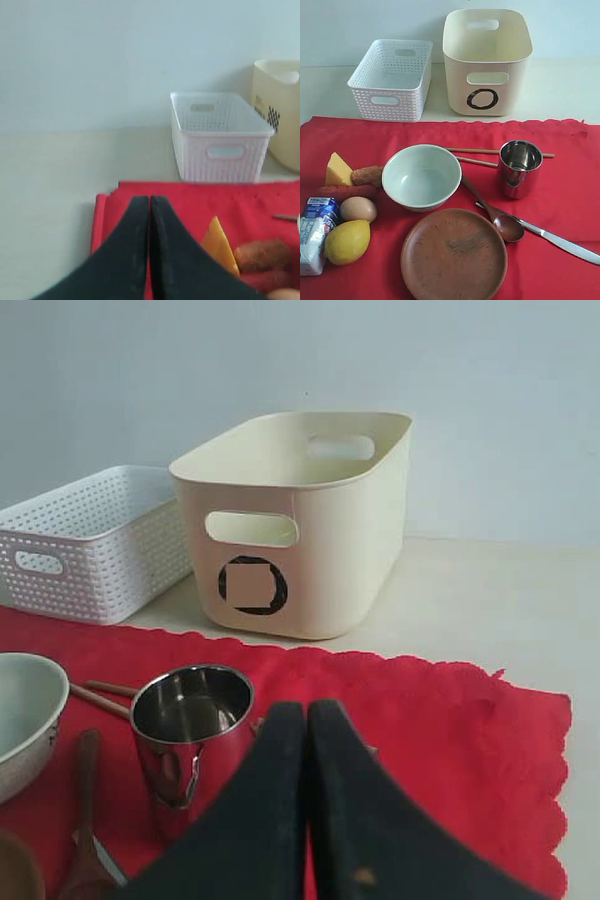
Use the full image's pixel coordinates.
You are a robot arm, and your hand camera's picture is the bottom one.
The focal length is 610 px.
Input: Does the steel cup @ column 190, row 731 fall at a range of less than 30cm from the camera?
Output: no
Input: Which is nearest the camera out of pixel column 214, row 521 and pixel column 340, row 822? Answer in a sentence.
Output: It looks like pixel column 340, row 822 is nearer.
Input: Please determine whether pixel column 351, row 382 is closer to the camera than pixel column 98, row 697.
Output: no
